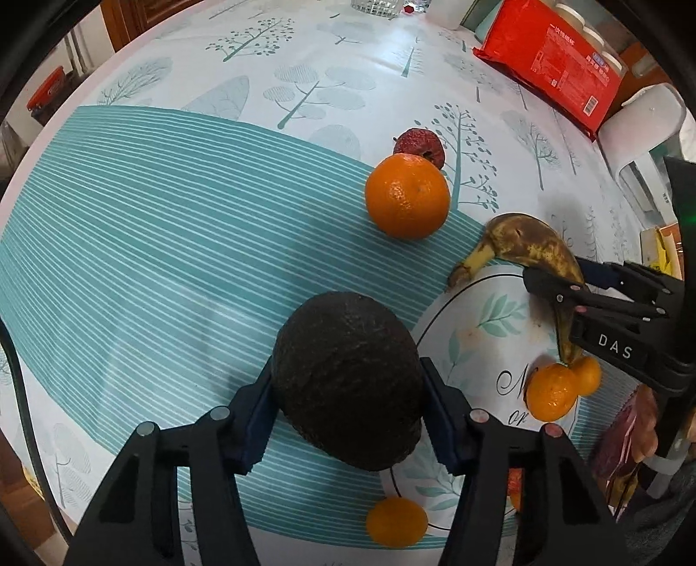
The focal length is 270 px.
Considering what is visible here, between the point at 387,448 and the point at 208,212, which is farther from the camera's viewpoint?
the point at 208,212

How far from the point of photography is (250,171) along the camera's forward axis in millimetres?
137

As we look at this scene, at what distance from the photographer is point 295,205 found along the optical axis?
0.139 meters

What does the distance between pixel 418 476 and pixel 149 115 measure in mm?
315

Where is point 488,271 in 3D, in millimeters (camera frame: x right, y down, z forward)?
(92, -16, 156)

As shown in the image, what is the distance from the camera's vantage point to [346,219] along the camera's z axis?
0.469 ft

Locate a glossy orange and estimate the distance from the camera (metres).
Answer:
(407,196), 0.115 metres

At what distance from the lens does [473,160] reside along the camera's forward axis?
0.174 m

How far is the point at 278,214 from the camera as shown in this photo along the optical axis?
13.6 cm

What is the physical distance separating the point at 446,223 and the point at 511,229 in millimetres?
43

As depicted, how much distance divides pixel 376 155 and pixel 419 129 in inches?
1.35

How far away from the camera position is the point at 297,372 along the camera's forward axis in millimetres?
84

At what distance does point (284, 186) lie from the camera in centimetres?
14.0

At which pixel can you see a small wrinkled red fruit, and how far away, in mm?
[420, 146], 131 mm

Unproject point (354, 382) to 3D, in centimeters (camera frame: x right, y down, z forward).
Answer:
(0.3, 2.7, 8.0)

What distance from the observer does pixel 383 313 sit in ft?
0.314

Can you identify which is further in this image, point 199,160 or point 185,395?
point 199,160

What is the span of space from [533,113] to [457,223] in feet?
0.893

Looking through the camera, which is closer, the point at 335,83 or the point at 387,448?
the point at 387,448

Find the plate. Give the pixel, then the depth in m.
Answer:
(487, 314), 0.151 m
